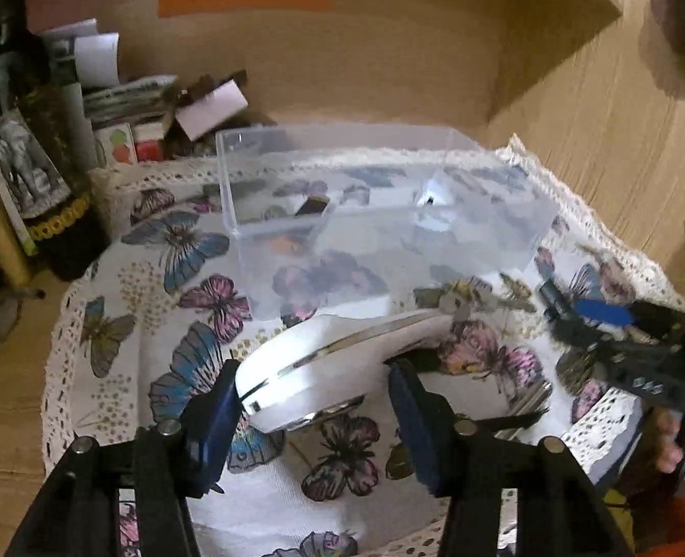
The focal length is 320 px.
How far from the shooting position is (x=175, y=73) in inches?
10.77

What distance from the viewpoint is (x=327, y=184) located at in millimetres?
328

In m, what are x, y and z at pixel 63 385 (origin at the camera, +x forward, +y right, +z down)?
(0.129, -0.173, 0.066)

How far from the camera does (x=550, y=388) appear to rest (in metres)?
0.16

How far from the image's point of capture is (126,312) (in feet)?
0.59

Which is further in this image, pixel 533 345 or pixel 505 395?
pixel 533 345

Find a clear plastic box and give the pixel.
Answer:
(369, 222)

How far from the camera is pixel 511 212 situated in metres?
0.20

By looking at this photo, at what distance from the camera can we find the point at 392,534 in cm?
10.9

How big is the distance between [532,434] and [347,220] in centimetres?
17.1

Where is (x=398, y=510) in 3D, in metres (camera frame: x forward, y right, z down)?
(0.119, 0.029, 0.110)

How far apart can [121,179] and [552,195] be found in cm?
55.9

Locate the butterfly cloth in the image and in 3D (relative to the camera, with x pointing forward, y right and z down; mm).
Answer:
(155, 284), at (198, -135, 3)

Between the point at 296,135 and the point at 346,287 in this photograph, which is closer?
the point at 346,287

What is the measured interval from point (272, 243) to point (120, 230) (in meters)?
0.19

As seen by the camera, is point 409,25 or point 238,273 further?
point 409,25

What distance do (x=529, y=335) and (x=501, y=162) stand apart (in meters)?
0.17

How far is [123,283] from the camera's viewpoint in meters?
0.20

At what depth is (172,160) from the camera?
0.26 m

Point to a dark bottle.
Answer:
[45, 161]
